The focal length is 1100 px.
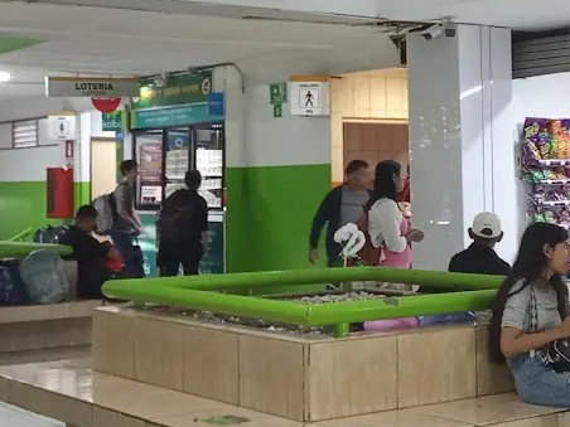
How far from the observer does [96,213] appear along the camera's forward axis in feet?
34.4

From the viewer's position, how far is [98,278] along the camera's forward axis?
1032 centimetres

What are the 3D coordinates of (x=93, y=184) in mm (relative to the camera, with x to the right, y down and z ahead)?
(-2707, -410, 15709)

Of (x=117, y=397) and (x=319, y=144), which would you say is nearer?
(x=117, y=397)

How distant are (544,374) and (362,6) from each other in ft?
16.4

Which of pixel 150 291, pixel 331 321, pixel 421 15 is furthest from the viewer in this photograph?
pixel 421 15

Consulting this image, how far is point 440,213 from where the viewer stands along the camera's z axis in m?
9.60

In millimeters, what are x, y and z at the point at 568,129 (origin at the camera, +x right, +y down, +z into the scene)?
(2662, -794, 10333)

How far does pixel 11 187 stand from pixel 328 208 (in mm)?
9914

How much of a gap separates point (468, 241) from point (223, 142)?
387 centimetres

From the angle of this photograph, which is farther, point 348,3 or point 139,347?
point 348,3

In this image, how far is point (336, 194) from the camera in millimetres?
8835

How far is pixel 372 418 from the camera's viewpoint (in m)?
4.59

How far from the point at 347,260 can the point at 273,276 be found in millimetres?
1851

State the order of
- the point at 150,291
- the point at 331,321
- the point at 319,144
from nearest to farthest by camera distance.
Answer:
the point at 331,321 → the point at 150,291 → the point at 319,144

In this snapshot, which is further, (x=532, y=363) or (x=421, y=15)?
(x=421, y=15)

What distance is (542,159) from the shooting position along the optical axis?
9.96m

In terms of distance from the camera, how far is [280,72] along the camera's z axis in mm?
11777

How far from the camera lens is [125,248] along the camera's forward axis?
12223 mm

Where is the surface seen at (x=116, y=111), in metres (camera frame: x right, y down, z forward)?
(-2.19, -1.33, 14.44)

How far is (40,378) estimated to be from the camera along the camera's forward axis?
5.80 metres

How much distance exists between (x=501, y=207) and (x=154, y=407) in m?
5.46

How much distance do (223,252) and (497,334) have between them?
7.62 m
